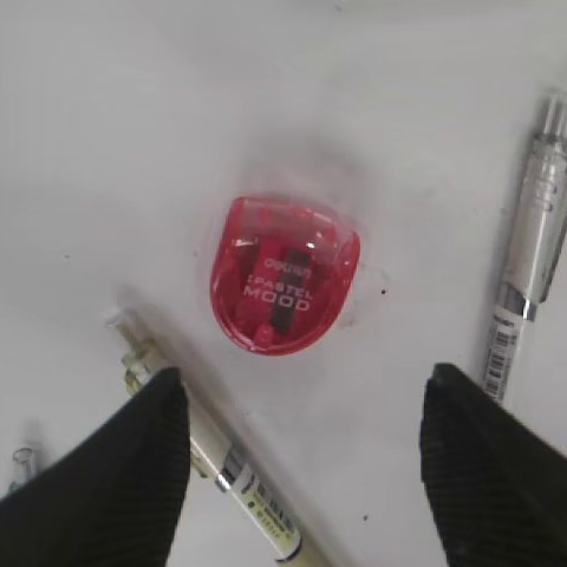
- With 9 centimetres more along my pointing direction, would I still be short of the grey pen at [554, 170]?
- No.
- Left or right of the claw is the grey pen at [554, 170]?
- Right.
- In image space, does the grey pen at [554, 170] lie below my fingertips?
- No.
